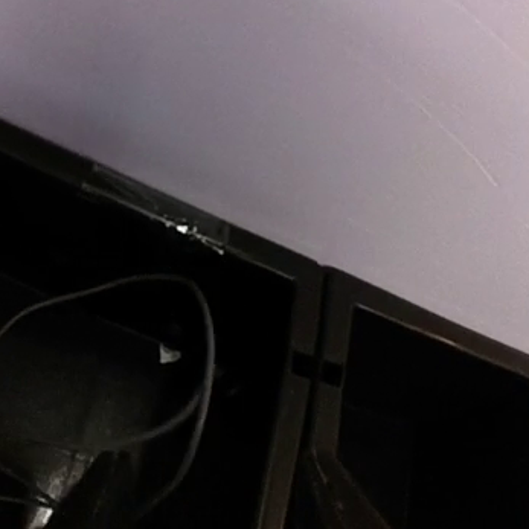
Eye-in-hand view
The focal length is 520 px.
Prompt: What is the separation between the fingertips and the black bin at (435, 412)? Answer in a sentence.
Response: Measured at the fingertips, my distance to the black bin at (435, 412) is 16.0 centimetres.

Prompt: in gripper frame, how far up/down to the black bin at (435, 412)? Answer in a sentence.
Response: The up/down move of the end effector in its own frame that lines it up with the black bin at (435, 412) is 8.7 centimetres down.

